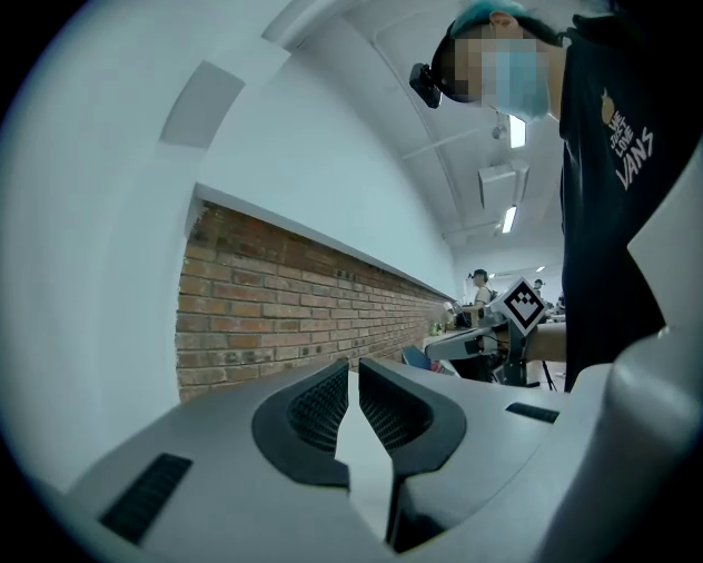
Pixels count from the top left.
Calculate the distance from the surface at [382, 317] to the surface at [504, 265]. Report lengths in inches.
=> They're about 168.3 in apart.
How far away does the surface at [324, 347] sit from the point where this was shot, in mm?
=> Depth: 826 mm.
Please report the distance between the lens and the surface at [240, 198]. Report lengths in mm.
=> Approximately 449 mm.
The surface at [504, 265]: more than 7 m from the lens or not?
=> no
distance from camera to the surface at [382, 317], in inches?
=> Approximately 51.1 in.
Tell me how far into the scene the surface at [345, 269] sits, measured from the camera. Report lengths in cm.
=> The surface at [345, 269] sits about 102.7 cm away.
